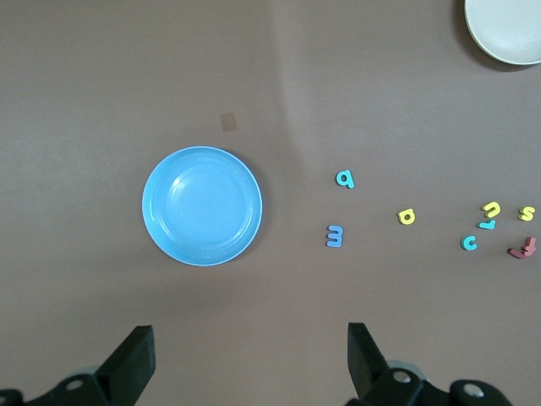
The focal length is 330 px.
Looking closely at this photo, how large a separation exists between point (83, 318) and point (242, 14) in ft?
1.943

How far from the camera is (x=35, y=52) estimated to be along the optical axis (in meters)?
0.539

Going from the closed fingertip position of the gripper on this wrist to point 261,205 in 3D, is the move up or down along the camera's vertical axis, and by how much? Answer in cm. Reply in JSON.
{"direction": "up", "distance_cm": 6.3}

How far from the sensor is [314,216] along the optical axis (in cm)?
56.2

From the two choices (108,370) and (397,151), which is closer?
(108,370)

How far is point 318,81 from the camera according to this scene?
0.542 m

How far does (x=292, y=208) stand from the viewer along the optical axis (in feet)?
1.842

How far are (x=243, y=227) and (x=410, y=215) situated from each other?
286mm

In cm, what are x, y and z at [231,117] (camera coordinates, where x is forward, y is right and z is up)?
(54.8, -7.0, 15.0)

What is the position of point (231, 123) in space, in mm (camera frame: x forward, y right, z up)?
(549, -70, 139)

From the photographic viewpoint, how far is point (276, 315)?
22.80 inches

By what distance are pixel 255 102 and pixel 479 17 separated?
1.272 feet

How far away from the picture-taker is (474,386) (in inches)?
3.75

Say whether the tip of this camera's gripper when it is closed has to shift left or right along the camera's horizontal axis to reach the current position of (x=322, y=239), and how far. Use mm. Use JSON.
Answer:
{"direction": "right", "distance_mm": 95}

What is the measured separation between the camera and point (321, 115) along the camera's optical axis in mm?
547

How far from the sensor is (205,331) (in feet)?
1.913

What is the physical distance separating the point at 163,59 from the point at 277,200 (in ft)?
0.989

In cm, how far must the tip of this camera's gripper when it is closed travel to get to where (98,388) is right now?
7.7

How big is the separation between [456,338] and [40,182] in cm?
78.1

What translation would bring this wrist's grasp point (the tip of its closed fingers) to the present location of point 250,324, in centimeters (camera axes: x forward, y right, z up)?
(41.7, -3.0, -14.7)

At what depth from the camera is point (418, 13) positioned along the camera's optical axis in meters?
0.531

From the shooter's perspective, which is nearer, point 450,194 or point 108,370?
point 108,370

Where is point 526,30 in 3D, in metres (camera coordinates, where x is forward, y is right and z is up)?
(0.529, 0.410, 0.285)

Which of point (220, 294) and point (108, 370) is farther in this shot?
point (220, 294)

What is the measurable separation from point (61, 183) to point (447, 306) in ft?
2.324
